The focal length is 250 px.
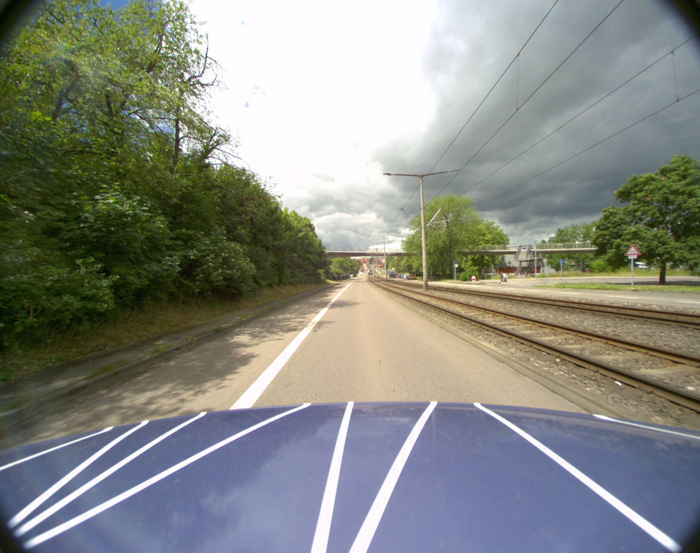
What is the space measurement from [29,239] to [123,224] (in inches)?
59.4

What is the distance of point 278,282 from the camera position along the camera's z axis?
65.0ft

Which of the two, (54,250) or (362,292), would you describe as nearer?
(54,250)

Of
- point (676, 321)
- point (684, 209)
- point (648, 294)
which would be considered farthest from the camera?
point (684, 209)

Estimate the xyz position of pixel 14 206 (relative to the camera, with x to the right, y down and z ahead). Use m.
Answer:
(-6.99, -1.51, 5.10)

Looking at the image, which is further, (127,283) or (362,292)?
(362,292)

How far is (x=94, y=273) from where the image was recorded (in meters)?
5.54

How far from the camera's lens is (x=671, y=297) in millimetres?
12738

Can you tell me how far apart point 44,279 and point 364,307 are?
1049cm

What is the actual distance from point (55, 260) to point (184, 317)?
4039 mm

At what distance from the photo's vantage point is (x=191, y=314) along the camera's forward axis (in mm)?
9217

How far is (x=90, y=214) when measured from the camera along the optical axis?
535 centimetres

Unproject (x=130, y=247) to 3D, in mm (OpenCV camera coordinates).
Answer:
(-5236, -755, 5836)

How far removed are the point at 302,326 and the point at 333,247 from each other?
5471 centimetres

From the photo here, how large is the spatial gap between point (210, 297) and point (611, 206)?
118 ft

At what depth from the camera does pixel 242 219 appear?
12.3 m

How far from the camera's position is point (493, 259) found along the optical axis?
225ft

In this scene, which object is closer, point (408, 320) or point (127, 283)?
point (127, 283)

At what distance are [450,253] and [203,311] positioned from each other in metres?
48.0

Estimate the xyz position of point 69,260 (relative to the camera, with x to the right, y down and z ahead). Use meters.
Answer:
(-5.98, -0.41, 5.22)

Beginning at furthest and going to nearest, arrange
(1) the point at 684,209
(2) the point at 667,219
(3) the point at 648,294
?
(2) the point at 667,219 > (1) the point at 684,209 > (3) the point at 648,294

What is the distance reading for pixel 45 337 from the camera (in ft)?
15.8

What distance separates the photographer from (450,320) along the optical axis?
8.80 m
